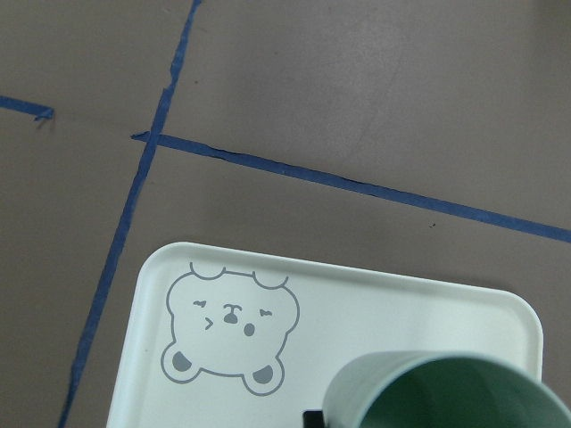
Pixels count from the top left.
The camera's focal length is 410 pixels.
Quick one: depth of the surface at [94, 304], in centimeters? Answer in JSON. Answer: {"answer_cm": 31.9}
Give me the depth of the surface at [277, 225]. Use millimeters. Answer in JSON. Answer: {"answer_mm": 333}
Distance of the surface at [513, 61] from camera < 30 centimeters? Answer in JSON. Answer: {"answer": false}
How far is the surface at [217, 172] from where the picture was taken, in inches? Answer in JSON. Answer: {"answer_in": 13.4}
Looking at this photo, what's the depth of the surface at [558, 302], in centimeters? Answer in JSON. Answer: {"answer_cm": 32.7}
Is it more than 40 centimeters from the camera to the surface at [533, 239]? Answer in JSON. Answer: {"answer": false}
